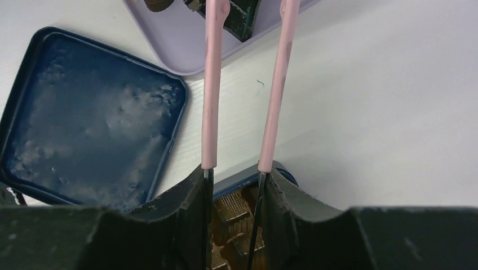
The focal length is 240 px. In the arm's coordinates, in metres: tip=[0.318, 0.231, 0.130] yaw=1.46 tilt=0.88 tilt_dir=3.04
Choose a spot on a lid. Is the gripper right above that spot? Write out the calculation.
Lid: pixel (95, 106)
Going straight down, the gripper lands at: (238, 149)
Gap right in the image ≈ -0.161 m
Gap up in the image ≈ 0.049 m
Image right, in the arm's axes = (cos(yaw), sin(yaw)) = (cos(1.46), sin(1.46)) = (0.111, 0.994)
Image up, in the arm's axes = (-sin(yaw), cos(yaw)) = (-0.994, 0.111)
Move = gap right * image right + gap up * image up = -0.161 * (0.111, 0.994) + 0.049 * (-0.994, 0.111) = (-0.067, -0.155) m
Goal = tip + move = (0.318, 0.231) + (-0.067, -0.155) = (0.251, 0.076) m
Length of the move = sqrt((-0.067)^2 + (-0.155)^2) = 0.169 m
Lined up (within 0.02 m)? 0.169 >= 0.02, so no
